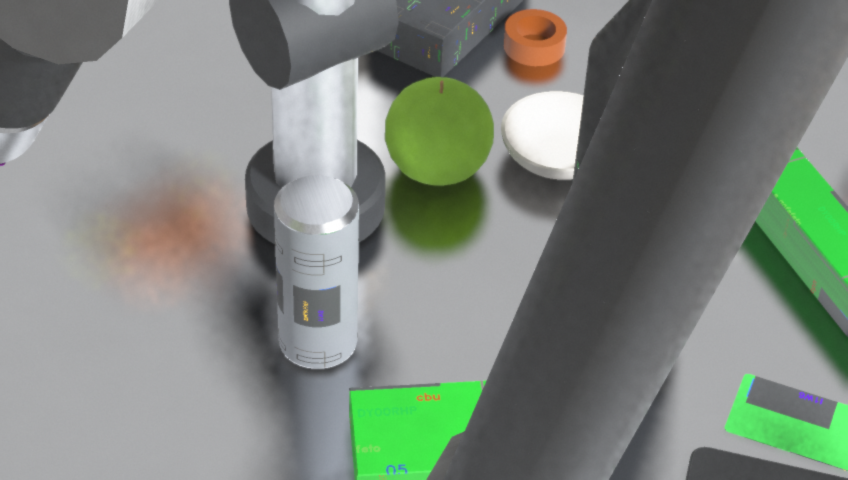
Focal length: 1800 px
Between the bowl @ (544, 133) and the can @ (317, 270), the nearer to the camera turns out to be the can.
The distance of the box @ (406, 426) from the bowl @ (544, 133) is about 32.7 centimeters.
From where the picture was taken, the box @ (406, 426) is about 113.4 centimeters away.
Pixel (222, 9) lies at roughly 147.4 centimeters from the camera.
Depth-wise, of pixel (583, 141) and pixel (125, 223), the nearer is pixel (583, 141).
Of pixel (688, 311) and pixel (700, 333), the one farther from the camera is pixel (700, 333).
